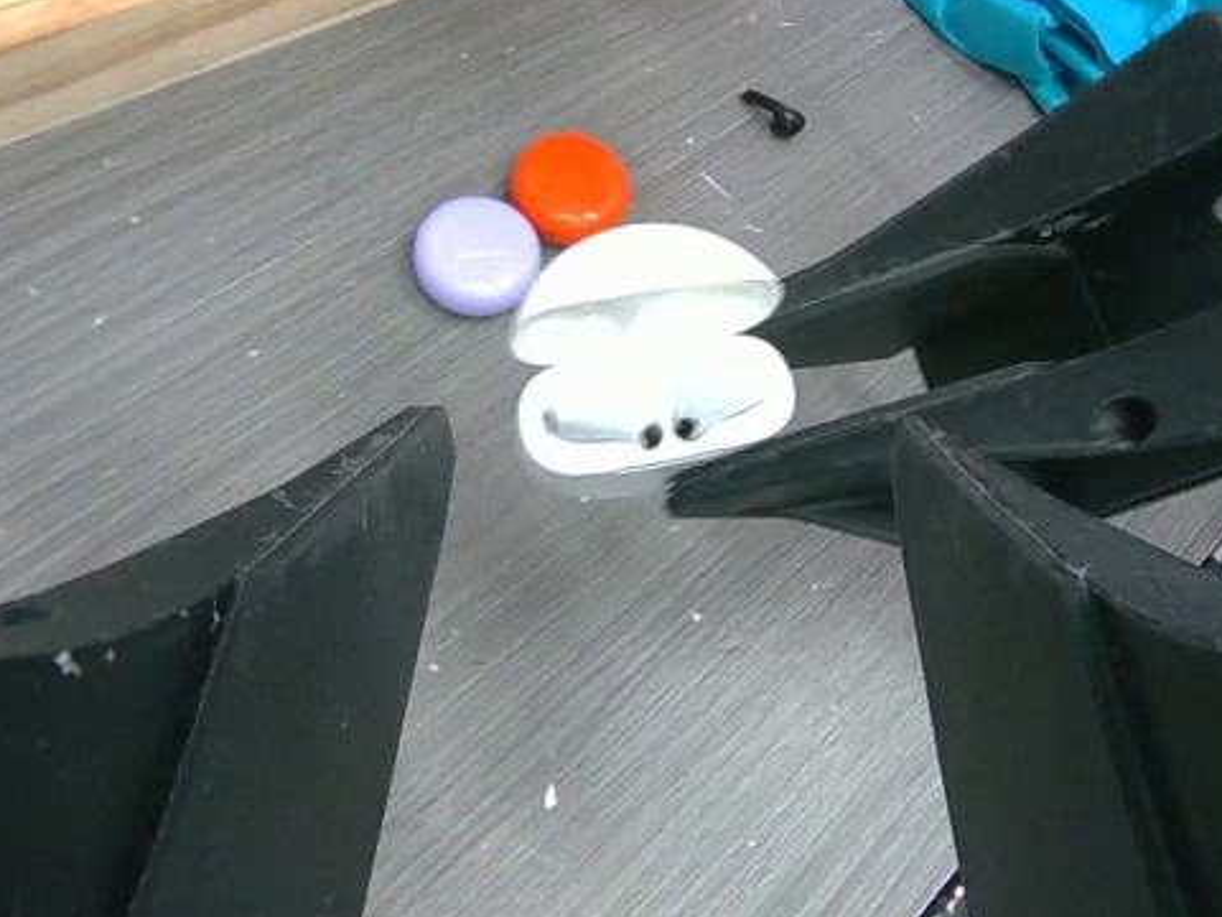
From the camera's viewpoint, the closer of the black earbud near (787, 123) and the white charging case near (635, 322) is the white charging case.
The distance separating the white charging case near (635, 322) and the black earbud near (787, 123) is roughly 317 mm.
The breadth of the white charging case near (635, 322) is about 40 mm.
